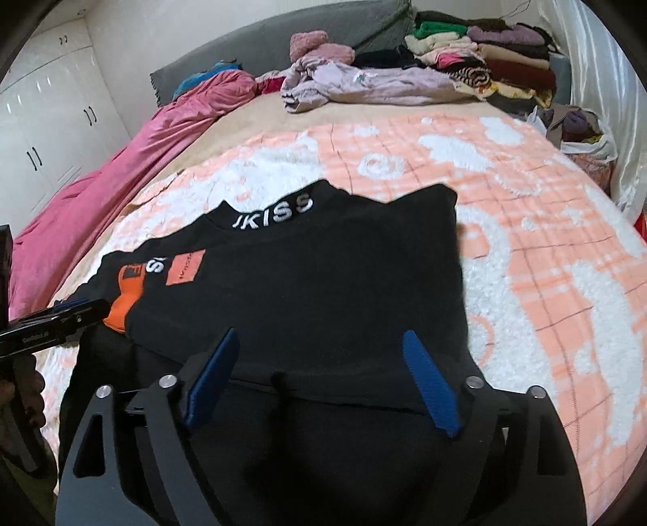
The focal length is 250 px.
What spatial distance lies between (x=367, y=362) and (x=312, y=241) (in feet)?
0.37

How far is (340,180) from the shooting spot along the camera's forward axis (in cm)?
29.8

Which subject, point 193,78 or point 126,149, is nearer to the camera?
point 126,149

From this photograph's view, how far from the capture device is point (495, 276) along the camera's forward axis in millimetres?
160

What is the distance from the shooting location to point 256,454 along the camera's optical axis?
108 millimetres

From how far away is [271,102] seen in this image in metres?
0.91

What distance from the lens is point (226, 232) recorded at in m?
0.26

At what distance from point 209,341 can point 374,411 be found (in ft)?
0.40

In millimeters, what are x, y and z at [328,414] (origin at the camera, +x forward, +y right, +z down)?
(121, 4, 82)

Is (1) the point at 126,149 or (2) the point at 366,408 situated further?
(1) the point at 126,149

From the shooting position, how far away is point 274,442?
0.11 meters

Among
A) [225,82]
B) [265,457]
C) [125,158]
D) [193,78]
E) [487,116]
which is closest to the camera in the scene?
[265,457]

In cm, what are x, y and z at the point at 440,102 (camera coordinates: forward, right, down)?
(50.0, 31.9, -43.7)

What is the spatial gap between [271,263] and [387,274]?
0.10 metres

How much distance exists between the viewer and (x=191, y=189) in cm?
41.8

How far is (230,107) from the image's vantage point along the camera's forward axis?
1.08 m

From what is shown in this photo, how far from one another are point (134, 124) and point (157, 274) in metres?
2.81
